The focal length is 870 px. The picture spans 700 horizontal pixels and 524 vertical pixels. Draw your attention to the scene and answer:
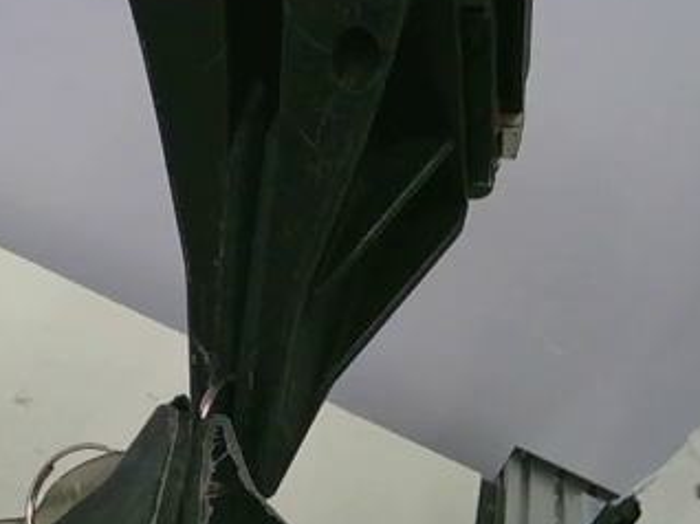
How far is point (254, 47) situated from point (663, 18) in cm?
56.1

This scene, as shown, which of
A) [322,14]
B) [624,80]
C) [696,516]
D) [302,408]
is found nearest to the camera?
[322,14]

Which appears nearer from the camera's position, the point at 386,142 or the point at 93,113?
the point at 386,142

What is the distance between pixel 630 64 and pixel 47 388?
471 mm

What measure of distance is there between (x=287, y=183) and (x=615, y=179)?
0.575m

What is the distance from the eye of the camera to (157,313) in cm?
78.6

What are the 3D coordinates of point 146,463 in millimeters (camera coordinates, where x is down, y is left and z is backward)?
(27, 27, -111)

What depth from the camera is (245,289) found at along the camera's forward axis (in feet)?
0.505

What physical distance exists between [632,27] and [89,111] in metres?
0.432

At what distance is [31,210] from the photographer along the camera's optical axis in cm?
78.1

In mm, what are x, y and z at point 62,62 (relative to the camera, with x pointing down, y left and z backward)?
(-173, 248, -735)

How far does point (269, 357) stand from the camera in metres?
0.151

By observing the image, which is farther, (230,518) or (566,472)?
(566,472)

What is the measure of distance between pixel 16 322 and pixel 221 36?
0.552 metres

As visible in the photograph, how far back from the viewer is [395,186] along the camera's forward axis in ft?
0.556

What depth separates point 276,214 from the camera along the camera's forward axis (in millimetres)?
146

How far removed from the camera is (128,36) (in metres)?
0.718

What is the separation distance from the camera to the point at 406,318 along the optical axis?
2.442ft

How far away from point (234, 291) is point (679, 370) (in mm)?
630

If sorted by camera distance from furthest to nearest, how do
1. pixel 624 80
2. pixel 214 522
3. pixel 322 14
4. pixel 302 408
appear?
1. pixel 624 80
2. pixel 302 408
3. pixel 322 14
4. pixel 214 522

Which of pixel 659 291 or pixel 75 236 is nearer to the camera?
pixel 659 291

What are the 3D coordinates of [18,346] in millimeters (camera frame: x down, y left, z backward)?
(62, 244, -609)

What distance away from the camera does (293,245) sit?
0.147m
